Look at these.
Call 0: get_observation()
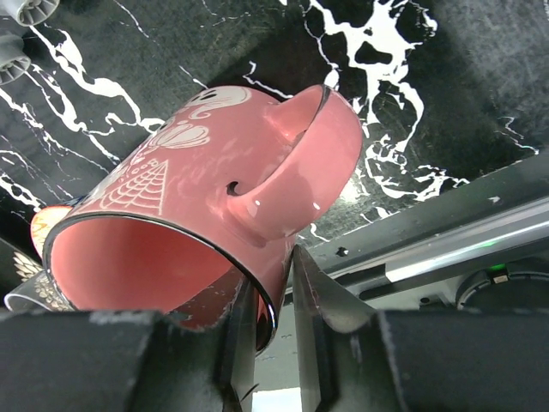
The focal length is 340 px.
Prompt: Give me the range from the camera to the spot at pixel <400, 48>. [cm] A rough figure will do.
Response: 16 centimetres

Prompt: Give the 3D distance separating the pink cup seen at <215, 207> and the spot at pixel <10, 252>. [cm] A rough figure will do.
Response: 38 centimetres

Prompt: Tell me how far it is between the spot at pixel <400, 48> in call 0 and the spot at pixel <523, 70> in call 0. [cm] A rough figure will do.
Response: 6 centimetres

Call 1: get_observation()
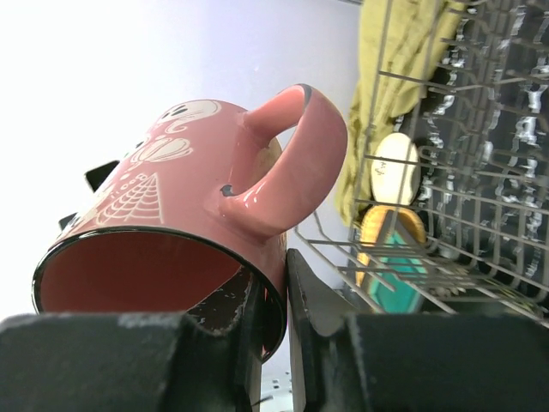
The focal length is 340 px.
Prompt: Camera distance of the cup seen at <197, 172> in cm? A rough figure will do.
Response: 11 centimetres

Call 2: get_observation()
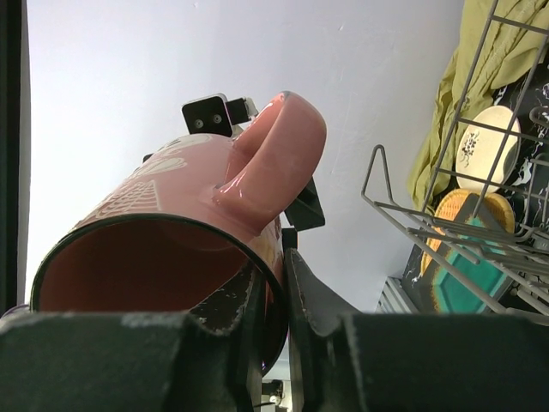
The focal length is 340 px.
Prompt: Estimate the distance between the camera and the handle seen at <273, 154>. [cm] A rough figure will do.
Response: 11 centimetres

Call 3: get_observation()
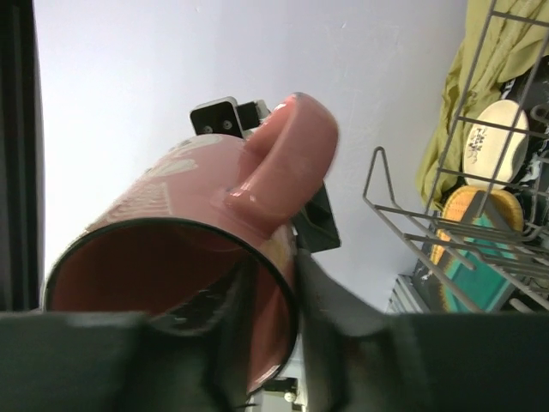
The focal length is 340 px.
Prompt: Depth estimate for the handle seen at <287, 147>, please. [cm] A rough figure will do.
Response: 11 centimetres

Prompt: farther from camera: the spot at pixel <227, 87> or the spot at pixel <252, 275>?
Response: The spot at pixel <227, 87>

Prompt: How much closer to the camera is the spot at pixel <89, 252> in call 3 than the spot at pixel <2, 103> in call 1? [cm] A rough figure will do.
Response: 54 centimetres

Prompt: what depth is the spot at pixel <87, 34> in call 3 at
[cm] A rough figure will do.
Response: 70 centimetres

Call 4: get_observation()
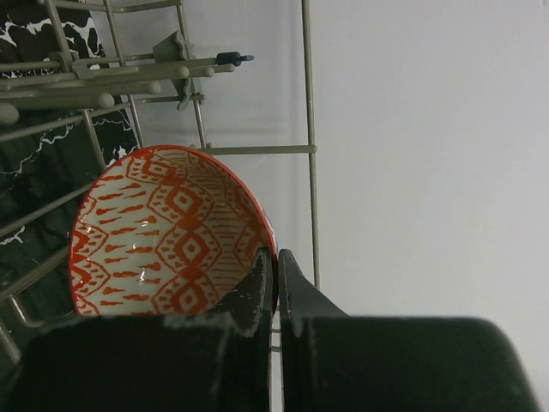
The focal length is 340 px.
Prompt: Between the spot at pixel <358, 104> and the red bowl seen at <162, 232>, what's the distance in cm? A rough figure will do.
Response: 16 centimetres

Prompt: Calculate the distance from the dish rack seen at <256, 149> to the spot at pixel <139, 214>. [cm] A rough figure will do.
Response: 10 centimetres

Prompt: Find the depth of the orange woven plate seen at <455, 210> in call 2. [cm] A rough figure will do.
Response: 60 centimetres

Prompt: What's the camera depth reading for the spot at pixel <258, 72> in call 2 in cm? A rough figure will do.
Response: 72 centimetres

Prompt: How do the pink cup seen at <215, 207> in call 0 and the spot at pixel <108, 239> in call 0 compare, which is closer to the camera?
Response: The pink cup seen at <215, 207> in call 0

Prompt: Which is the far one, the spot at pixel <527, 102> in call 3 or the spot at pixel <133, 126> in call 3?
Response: The spot at pixel <133, 126> in call 3

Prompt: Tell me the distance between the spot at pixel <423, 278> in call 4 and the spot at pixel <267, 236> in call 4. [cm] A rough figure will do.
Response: 21 centimetres

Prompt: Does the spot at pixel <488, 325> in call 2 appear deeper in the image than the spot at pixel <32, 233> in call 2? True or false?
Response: False

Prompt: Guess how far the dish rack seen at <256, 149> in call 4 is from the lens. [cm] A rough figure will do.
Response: 24 centimetres

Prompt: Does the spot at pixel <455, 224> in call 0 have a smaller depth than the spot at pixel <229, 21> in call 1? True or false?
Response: True

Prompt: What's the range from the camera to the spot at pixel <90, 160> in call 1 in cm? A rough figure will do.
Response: 72 centimetres

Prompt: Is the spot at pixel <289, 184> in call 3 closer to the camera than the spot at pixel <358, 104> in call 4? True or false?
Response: True

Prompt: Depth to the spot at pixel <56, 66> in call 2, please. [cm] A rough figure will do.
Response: 71 centimetres

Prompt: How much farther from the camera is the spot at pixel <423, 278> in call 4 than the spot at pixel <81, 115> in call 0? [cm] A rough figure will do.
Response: 8 centimetres

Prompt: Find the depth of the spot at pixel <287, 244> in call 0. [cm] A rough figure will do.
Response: 13 centimetres

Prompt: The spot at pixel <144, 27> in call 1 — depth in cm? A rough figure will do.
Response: 68 centimetres

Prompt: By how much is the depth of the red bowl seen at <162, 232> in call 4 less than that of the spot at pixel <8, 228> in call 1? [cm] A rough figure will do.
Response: 53 centimetres

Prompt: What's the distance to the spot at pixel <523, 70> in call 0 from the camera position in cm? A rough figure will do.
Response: 15 centimetres

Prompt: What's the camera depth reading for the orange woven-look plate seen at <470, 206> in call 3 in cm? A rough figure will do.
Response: 55 centimetres

